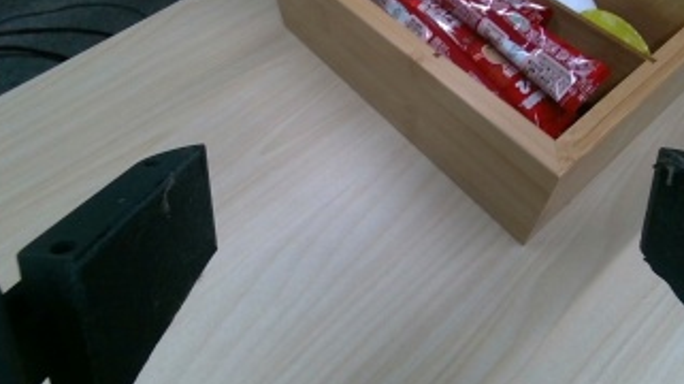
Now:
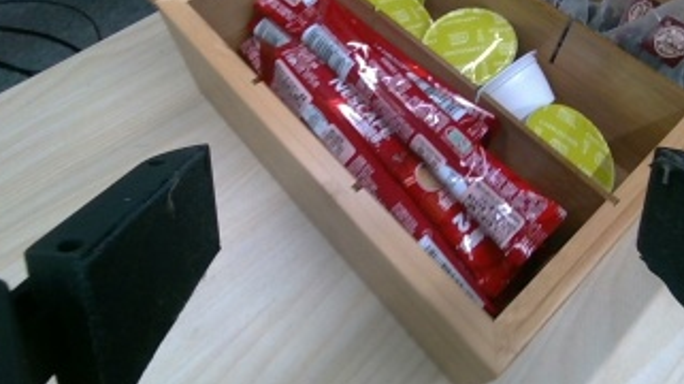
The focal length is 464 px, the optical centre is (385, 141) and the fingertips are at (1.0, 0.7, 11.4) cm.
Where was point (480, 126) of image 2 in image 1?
[536, 14]
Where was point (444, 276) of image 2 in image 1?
[512, 114]
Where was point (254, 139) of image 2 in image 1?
[339, 47]
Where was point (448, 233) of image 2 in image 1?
[511, 95]
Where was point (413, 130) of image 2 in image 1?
[480, 16]
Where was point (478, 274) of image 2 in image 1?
[538, 124]
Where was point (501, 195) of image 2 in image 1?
[556, 59]
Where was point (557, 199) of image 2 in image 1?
[603, 60]
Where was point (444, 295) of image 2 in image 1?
[513, 124]
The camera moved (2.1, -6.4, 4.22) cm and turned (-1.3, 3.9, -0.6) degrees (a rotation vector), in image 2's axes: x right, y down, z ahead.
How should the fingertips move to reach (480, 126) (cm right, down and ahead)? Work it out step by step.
Match in image 1: (536, 14)
Lens distortion: small
With the camera's turn undone = (536, 14) rotated by (1.3, -3.9, 0.6) degrees = (504, 7)
Disparity in y = 7 - 126 = -119 px
Pixels from centre = 7 - 141 = -134 px
Depth = (focal length * move down - pixels from centre * move ahead) / disparity = (464 * (-6.4) - (-134) * 4.22) / (-119) = (-2969.6 - (-565.48)) / (-119) = -2404.12 / (-119) = 20.2 cm
Right of the camera = (x - centre x) * depth / focal length = (480 - 385) * 20.2 / 464 = 4.1 cm
Down from the camera = (y - centre y) * depth / focal length = (126 - 141) * 20.2 / 464 = -0.7 cm
From the fingertips = (right, down, depth) - fingertips = (4.1, -0.7, 20.2) - (1.0, 0.7, 11.4) = (3.1, -1.4, 8.8) cm
Between the fingers? no
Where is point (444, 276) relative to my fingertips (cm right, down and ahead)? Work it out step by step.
Match in image 1: (512, 114)
Lens distortion: small
With the camera's turn undone = (512, 114) rotated by (1.3, -3.9, 0.6) degrees = (479, 105)
Disparity in y = 105 - 276 = -171 px
Pixels from centre = 105 - 141 = -36 px
Depth = (focal length * move down - pixels from centre * move ahead) / disparity = (464 * (-6.4) - (-36) * 4.22) / (-171) = (-2969.6 - (-151.92)) / (-171) = -2817.68 / (-171) = 16.5 cm
Right of the camera = (x - centre x) * depth / focal length = (444 - 385) * 16.5 / 464 = 2.1 cm
Down from the camera = (y - centre y) * depth / focal length = (276 - 141) * 16.5 / 464 = 4.8 cm
From the fingertips = (right, down, depth) - fingertips = (2.1, 4.8, 16.5) - (1.0, 0.7, 11.4) = (1.1, 4.1, 5.1) cm
Between the fingers? no
